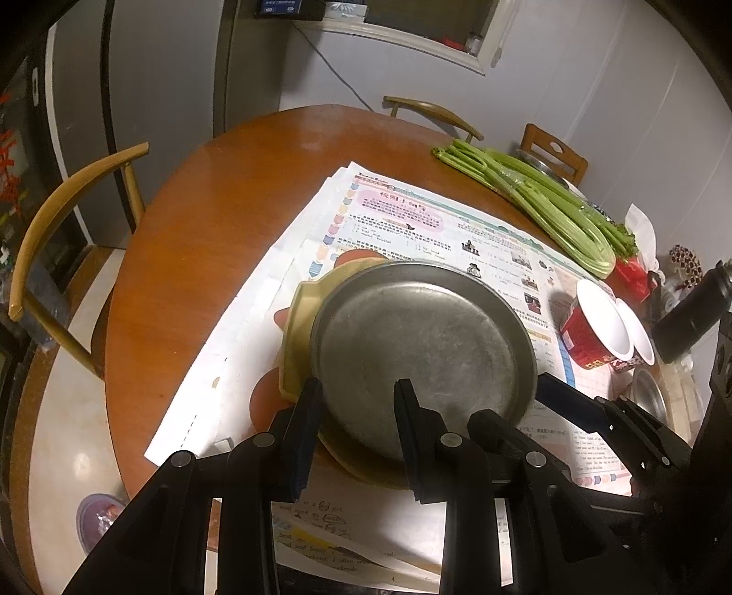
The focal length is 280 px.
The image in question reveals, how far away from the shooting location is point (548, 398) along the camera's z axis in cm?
14.1

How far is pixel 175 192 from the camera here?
25.6 centimetres

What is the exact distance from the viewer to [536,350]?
23.8 cm

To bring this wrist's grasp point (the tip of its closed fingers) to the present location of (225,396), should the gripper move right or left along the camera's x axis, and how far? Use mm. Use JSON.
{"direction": "left", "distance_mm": 84}

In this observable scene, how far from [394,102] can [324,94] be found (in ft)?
1.122

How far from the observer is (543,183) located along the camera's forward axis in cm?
47.1

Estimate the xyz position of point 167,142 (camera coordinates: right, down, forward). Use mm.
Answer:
(-629, -554, 627)

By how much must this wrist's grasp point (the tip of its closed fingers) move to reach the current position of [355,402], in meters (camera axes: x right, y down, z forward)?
(-0.003, 0.009, 0.002)

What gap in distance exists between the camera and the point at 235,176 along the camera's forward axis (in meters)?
0.293

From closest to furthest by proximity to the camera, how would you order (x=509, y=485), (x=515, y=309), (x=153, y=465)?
(x=509, y=485) < (x=153, y=465) < (x=515, y=309)

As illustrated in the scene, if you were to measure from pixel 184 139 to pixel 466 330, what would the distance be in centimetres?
95.2

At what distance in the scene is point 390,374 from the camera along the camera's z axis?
145 millimetres

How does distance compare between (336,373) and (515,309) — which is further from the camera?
(515,309)

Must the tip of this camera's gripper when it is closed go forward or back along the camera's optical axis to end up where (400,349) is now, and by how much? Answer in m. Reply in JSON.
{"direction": "forward", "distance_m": 0.023}

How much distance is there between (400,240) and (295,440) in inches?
9.47

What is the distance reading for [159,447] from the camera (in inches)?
4.90

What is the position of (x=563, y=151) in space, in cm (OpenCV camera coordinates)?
(99.7, -79.7, 95.2)

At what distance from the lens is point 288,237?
24.7cm

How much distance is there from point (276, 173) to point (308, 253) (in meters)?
0.157

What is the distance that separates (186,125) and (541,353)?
100.2 centimetres

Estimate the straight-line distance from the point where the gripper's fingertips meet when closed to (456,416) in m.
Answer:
0.055

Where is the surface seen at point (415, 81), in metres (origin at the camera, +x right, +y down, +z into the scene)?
(0.256, -1.091, 0.977)

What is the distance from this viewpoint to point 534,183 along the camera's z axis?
0.417 meters

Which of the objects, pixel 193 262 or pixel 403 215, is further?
pixel 403 215

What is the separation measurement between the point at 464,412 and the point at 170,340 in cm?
19.4

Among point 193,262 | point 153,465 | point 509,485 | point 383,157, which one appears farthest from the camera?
point 383,157

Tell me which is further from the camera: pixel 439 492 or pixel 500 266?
pixel 500 266
